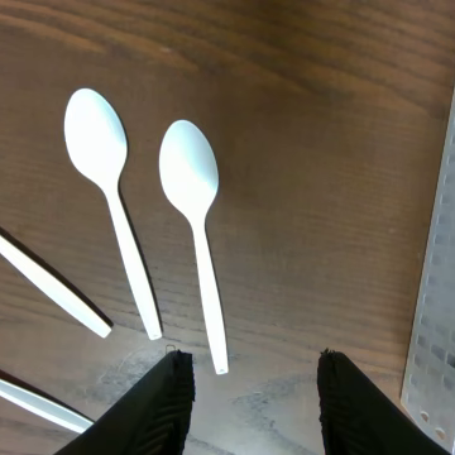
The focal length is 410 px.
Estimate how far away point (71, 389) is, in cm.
26.8
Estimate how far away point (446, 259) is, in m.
0.25
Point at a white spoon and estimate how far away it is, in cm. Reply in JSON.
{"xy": [94, 130], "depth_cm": 26.7}
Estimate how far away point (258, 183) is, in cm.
27.8
